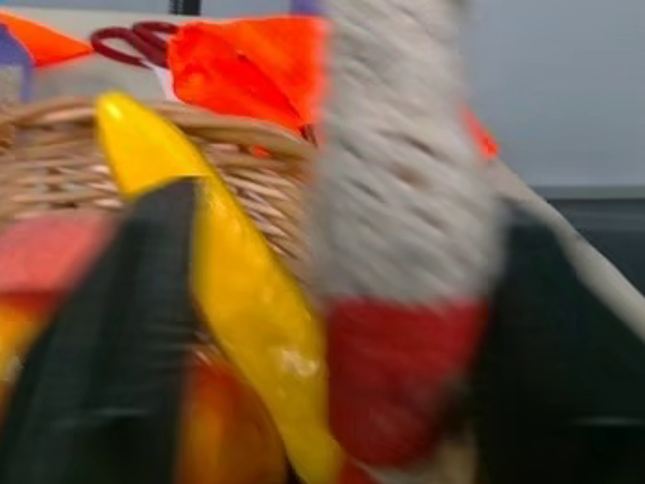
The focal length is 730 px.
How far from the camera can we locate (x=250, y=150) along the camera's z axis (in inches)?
9.25

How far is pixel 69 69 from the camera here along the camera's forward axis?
502 mm

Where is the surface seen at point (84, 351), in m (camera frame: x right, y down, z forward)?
(-0.022, 0.010, 0.067)

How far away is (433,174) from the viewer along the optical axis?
6.8 centimetres

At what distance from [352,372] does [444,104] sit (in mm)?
28

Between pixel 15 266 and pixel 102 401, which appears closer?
pixel 102 401

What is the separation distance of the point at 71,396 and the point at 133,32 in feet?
1.722

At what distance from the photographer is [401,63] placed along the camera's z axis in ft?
0.221

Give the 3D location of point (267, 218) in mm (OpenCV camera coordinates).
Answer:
(-18, -8, 238)

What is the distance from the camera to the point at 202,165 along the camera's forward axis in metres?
0.208

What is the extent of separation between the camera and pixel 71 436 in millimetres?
61

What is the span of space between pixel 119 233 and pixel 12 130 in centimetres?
17.8

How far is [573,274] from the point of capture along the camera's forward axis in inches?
3.00

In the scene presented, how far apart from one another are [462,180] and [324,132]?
1.4 cm

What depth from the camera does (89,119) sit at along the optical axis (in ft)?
0.798

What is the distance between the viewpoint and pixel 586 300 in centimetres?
7.3

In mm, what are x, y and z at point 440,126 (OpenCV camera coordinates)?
(11, -11, 68)

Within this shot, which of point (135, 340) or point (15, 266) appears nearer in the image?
point (135, 340)
